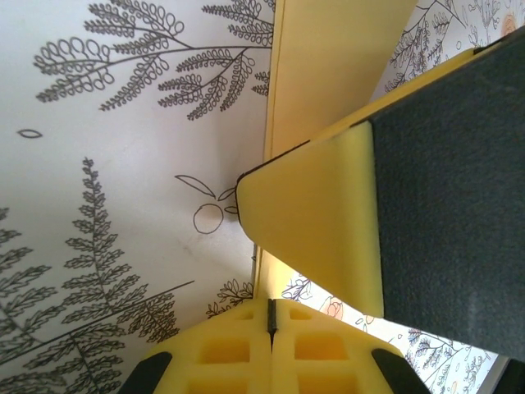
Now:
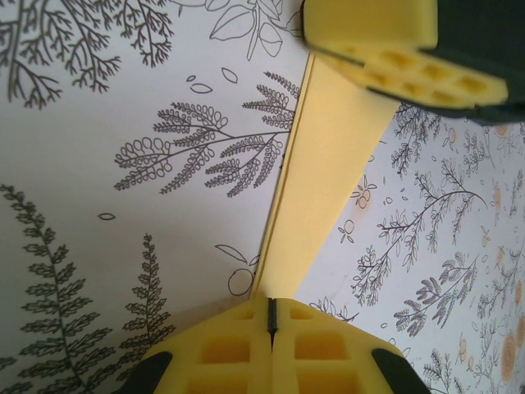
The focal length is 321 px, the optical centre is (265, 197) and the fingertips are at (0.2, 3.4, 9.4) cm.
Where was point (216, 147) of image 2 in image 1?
[171, 58]
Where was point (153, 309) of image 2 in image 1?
[102, 246]
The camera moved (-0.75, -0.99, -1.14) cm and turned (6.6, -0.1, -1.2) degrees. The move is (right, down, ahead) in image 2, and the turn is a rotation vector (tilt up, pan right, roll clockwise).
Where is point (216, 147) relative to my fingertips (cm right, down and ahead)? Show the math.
Same point in image 1: (171, 58)
Lens distortion: small
Without the rotation = (171, 58) rotated by (-6.6, 0.1, 1.2) degrees = (178, 98)
Shift in y = 98 - 147 = -49 px
Pixels from centre = 98 - 197 = -99 px
Depth = (focal length * move down - pixels from centre * move ahead) / shift = (321 * (-0.99) - (-99) * (-1.14)) / (-49) = (-317.79 - 112.86) / (-49) = -430.65 / (-49) = 8.8 cm
Right of the camera = (x - centre x) * depth / focal length = (216 - 265) * 8.8 / 321 = -1.3 cm
Down from the camera = (y - centre y) * depth / focal length = (147 - 197) * 8.8 / 321 = -1.4 cm
Offset = (right, down, depth) - fingertips = (-1.3, -1.4, 8.8) - (0.2, 3.4, 9.4) = (-1.5, -4.8, -0.6) cm
Between the fingers? no
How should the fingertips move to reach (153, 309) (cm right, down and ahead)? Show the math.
Same point in image 1: (102, 246)
Lens distortion: small
Without the rotation = (102, 246) rotated by (-6.6, 0.1, 1.2) degrees = (97, 281)
Shift in x = 97 - 153 = -56 px
Pixels from centre = 97 - 265 = -168 px
Depth = (focal length * move right - pixels from centre * move ahead) / shift = (321 * (-0.75) - (-168) * (-1.14)) / (-56) = (-240.75 - 191.52) / (-56) = -432.27 / (-56) = 7.7 cm
Right of the camera = (x - centre x) * depth / focal length = (153 - 265) * 7.7 / 321 = -2.7 cm
Down from the camera = (y - centre y) * depth / focal length = (309 - 197) * 7.7 / 321 = 2.7 cm
Offset = (right, down, depth) - fingertips = (-2.7, 2.7, 7.7) - (0.2, 3.4, 9.4) = (-2.9, -0.7, -1.7) cm
Between the fingers? maybe
